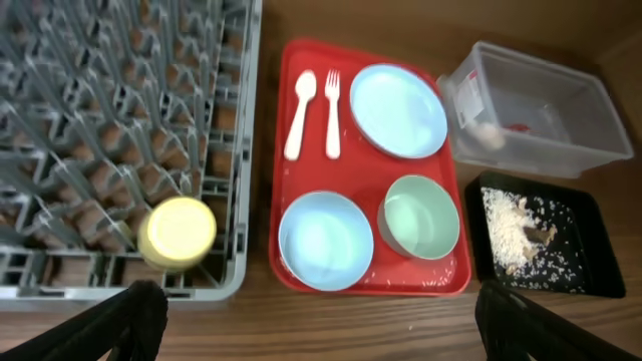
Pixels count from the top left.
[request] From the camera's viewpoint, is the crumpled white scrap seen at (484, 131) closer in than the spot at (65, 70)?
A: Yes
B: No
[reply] B: No
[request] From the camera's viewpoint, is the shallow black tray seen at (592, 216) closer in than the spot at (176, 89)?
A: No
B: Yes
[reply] A: No
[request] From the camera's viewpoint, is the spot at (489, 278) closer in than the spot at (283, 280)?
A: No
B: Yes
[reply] A: No
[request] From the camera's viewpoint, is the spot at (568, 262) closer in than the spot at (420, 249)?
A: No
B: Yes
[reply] A: No
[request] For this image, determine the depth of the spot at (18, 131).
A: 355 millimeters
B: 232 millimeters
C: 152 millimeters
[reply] A: 355 millimeters
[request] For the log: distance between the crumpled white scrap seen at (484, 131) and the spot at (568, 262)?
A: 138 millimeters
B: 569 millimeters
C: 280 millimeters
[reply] C: 280 millimeters
